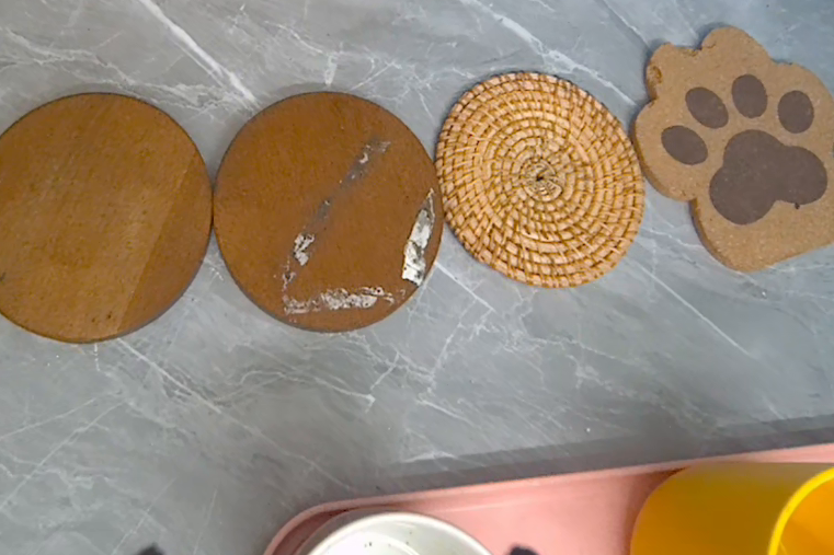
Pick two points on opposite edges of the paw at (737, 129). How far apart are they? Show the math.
Physical size ≈ 11.6 cm
Edge pixels: (704, 40), (785, 258)
Size in pixels = sqrt((785 - 704)^2 + (258 - 40)^2) = 233 px
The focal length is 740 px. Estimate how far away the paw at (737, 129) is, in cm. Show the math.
Distance from the camera = focal length * physical size / size in pixels = 740 * 11.6 / 233 = 36.8 cm
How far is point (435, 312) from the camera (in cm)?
34.6
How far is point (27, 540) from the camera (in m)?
0.299
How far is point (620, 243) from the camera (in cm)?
36.1
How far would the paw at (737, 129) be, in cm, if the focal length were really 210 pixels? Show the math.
Distance from the camera = focal length * physical size / size in pixels = 210 * 11.6 / 233 = 10.5 cm
